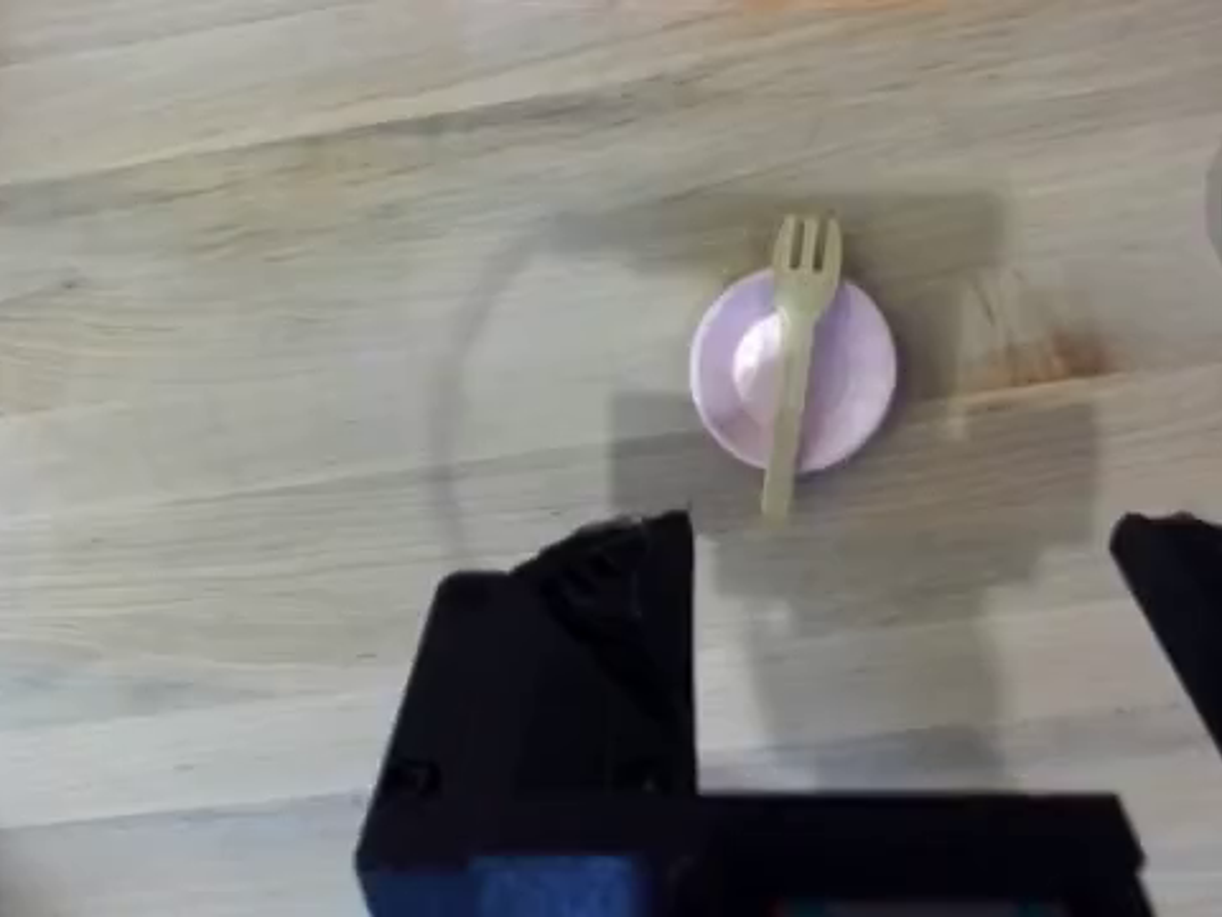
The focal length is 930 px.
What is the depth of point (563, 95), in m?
0.36
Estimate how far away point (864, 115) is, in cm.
35.4
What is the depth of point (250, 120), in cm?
36.9
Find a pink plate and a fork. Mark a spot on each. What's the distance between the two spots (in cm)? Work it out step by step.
Pink plate: pixel (734, 345), depth ≈ 36.3 cm
Fork: pixel (808, 255), depth ≈ 34.5 cm
Offset in the image plane ≈ 4.1 cm
Depth offset = 36.3 − 34.5 = 1.8 cm
Straight-line distance = √(offset in the image plane² + depth offset²) = √(4.1² + 1.8²) = 4.5 cm
